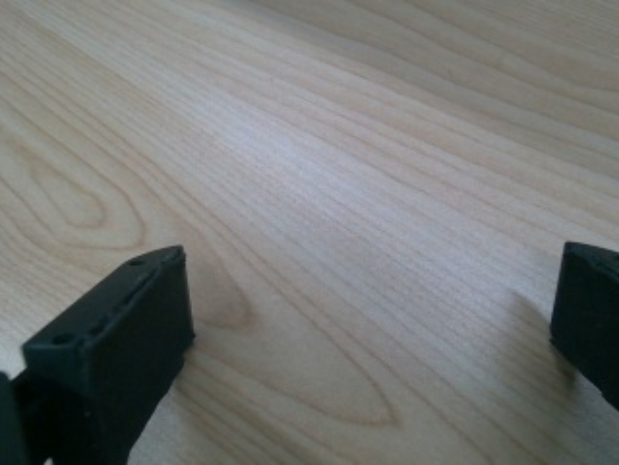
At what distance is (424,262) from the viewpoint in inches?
4.23

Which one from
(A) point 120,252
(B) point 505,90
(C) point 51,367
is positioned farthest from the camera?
(B) point 505,90

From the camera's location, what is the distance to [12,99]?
0.14 meters

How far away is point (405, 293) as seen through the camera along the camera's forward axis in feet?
0.34

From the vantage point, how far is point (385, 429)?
0.09 m

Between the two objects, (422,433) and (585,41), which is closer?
(422,433)

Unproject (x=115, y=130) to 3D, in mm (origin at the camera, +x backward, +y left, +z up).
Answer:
(-132, 59, 31)

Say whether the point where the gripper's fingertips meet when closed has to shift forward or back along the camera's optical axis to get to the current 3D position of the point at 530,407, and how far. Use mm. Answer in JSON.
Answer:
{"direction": "back", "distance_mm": 22}

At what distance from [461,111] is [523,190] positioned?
33mm

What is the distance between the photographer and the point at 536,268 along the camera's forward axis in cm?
10.5

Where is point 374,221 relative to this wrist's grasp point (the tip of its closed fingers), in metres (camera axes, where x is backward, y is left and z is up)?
(-0.002, -0.002, 0.009)

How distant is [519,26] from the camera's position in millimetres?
148

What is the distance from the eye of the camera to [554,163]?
0.391 ft

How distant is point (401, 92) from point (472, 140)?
0.03m

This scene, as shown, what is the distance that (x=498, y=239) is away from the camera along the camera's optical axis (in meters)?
0.11

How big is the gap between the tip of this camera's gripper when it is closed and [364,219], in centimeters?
1.0

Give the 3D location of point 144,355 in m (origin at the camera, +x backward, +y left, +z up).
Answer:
(-0.071, 0.027, -0.020)

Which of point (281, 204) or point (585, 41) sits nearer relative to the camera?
point (281, 204)

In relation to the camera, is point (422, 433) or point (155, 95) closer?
point (422, 433)

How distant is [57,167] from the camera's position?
0.414 ft

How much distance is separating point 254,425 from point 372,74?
0.11m

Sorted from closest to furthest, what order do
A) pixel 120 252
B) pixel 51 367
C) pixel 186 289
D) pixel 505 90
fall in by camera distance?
pixel 51 367 → pixel 186 289 → pixel 120 252 → pixel 505 90

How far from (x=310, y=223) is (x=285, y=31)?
0.260 ft

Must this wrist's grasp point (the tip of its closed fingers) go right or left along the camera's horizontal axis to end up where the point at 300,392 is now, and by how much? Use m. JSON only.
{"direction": "left", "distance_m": 0.018}

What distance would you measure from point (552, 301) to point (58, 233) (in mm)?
129

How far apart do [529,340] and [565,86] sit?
8.9 centimetres

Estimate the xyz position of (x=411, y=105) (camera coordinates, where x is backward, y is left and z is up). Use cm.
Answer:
(-13.2, -3.2, 4.0)
